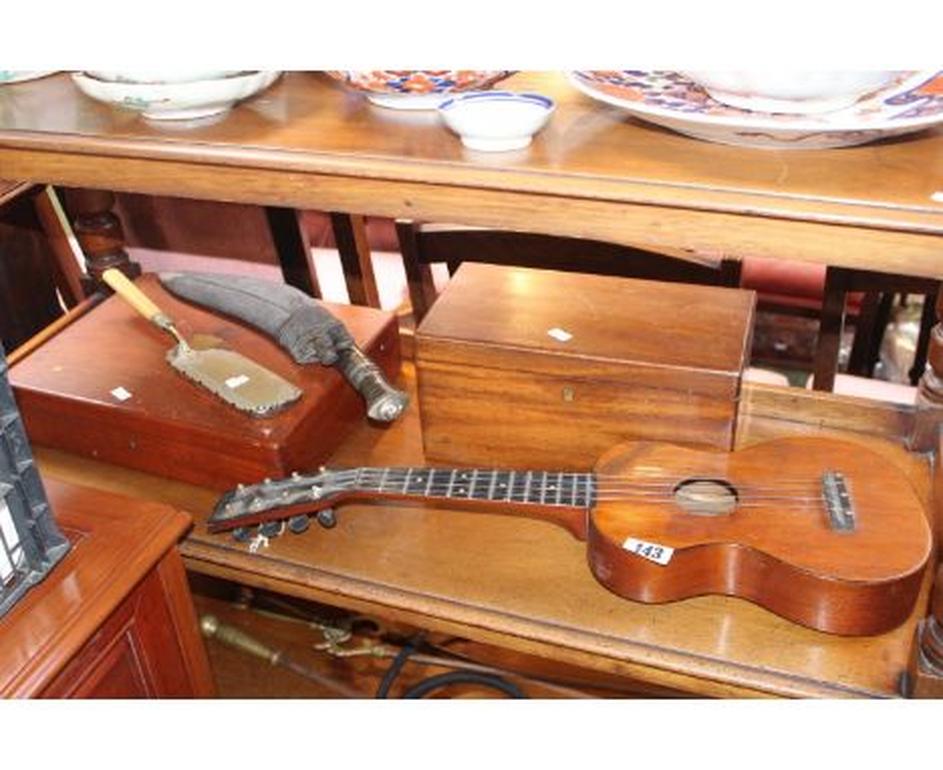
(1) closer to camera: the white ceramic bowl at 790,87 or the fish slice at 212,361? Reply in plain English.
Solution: Of the white ceramic bowl at 790,87 and the fish slice at 212,361, the camera is closer to the white ceramic bowl.
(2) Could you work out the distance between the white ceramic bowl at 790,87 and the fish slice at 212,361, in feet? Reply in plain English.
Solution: The Euclidean distance from the white ceramic bowl at 790,87 to the fish slice at 212,361 measures 2.7 ft.
